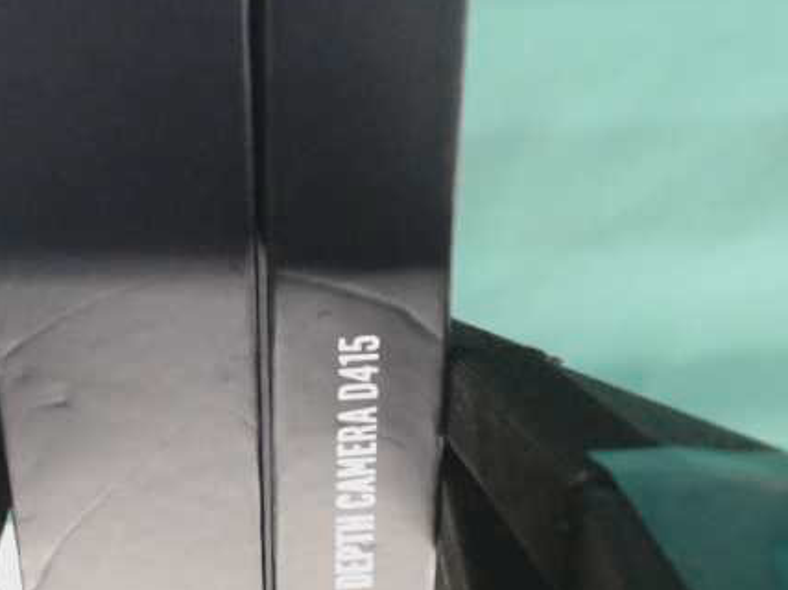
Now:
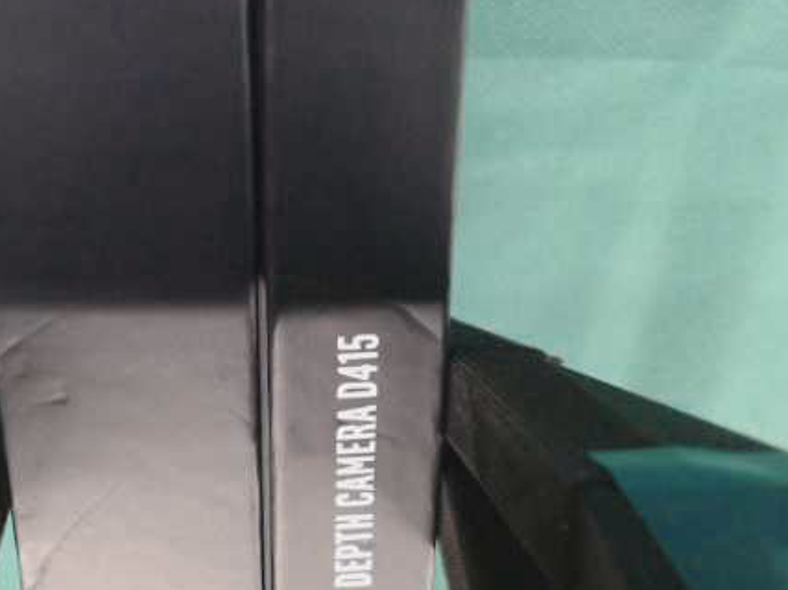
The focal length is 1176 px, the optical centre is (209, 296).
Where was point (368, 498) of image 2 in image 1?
moved
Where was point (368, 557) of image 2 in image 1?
moved
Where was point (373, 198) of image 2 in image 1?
moved
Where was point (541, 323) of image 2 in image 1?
hidden
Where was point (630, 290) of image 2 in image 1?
hidden
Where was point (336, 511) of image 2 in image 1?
moved
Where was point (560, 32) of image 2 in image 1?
out of view
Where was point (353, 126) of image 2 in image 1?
moved
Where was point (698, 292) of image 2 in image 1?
hidden
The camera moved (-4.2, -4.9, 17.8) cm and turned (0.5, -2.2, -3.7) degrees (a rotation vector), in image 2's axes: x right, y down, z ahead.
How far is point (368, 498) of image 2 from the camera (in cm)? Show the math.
Same point in image 1: it moved, so can't triangulate
Estimated depth ≈ 13.9 cm
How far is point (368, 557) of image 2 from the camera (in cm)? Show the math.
Same point in image 1: it moved, so can't triangulate
Estimated depth ≈ 14.2 cm
